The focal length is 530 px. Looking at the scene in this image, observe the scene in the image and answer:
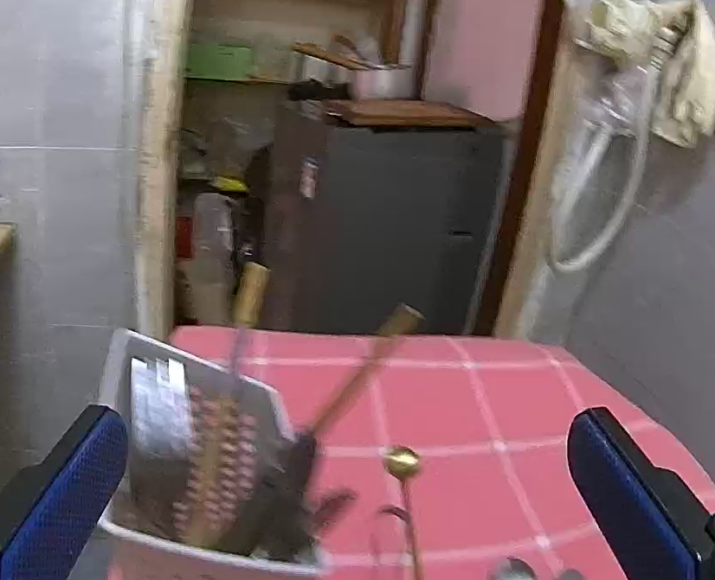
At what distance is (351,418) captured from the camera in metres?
0.449

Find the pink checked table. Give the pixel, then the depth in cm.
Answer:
(530, 435), 45.6 cm

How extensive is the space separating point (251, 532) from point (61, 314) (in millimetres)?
740

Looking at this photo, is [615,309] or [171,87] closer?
[171,87]

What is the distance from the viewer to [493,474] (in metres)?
0.413

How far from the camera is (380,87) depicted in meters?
1.476

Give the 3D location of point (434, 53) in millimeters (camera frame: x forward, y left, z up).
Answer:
(1776, -283, 851)

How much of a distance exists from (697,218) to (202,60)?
1.609 m

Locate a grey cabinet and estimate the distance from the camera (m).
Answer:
[383, 226], 1.308 m

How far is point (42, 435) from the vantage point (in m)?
0.866

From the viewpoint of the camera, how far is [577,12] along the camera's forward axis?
78.8cm

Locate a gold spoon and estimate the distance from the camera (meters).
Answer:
(405, 487), 0.382 meters

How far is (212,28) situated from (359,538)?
195.5cm

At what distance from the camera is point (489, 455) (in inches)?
16.99

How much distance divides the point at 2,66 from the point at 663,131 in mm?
1027

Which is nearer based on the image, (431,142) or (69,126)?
(69,126)

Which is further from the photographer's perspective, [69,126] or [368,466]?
[69,126]

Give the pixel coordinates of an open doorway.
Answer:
[357,46]

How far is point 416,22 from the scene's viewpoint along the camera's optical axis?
1833 millimetres

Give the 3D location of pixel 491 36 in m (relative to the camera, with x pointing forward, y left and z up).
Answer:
(1.417, -0.400, 0.745)

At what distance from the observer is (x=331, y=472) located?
1.298ft
